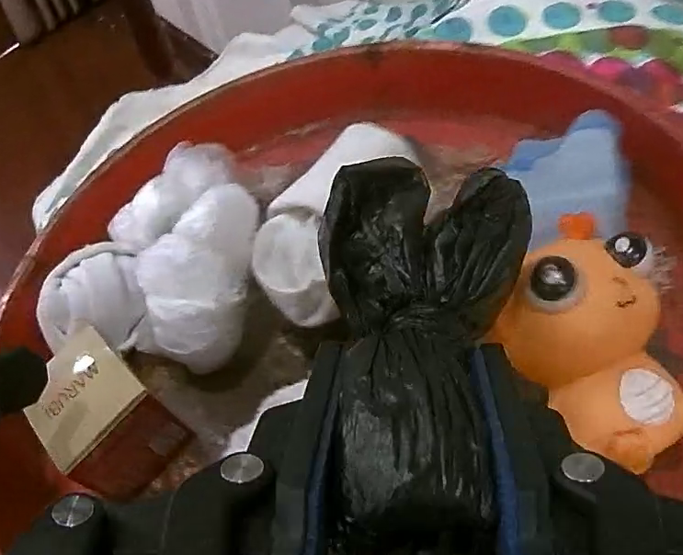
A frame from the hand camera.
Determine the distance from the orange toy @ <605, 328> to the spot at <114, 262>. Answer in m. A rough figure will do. 0.19m
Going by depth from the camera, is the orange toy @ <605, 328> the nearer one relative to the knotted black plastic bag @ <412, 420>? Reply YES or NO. NO
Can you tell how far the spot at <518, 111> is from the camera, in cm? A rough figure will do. 27cm
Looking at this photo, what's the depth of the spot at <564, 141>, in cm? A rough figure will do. 22cm
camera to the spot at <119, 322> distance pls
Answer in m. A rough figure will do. 0.22m
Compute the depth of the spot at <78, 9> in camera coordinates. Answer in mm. 2205mm
